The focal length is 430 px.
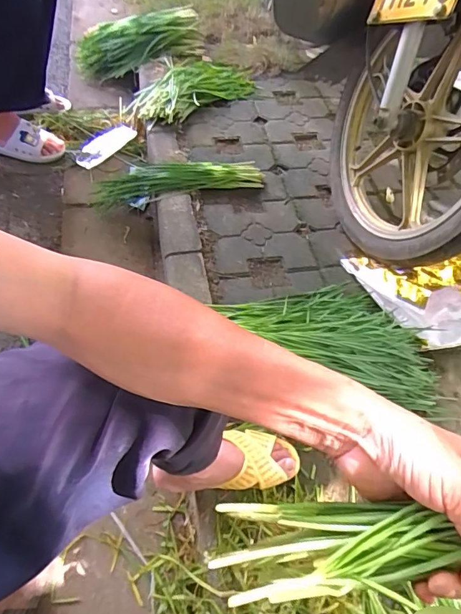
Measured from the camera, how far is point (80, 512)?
0.430m

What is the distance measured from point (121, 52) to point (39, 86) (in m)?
0.509

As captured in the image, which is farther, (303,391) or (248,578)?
(248,578)

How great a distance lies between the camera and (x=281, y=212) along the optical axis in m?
1.126

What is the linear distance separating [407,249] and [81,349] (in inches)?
30.11

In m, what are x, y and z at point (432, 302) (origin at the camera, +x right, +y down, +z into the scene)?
(0.421, -0.011, 0.922)

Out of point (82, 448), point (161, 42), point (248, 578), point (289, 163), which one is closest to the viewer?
point (82, 448)

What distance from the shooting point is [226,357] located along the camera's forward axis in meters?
0.291

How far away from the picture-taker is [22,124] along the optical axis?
3.842 feet

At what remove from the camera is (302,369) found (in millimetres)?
286

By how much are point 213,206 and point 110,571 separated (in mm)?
808

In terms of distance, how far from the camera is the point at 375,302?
957 mm

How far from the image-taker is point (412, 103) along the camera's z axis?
886 millimetres

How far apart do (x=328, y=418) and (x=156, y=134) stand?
3.731 ft

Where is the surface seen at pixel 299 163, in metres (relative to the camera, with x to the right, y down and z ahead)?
(0.197, -0.414, 1.237)

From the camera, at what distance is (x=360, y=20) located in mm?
927

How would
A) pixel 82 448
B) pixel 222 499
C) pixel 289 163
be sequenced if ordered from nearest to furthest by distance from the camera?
pixel 82 448 → pixel 222 499 → pixel 289 163

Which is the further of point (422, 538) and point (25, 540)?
point (25, 540)

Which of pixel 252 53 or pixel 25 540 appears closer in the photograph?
pixel 25 540

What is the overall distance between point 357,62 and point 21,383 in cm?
105.7

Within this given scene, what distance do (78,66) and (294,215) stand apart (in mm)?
987

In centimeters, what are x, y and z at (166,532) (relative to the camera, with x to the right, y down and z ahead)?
(-11.1, 38.5, 76.2)

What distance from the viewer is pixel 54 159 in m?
1.221
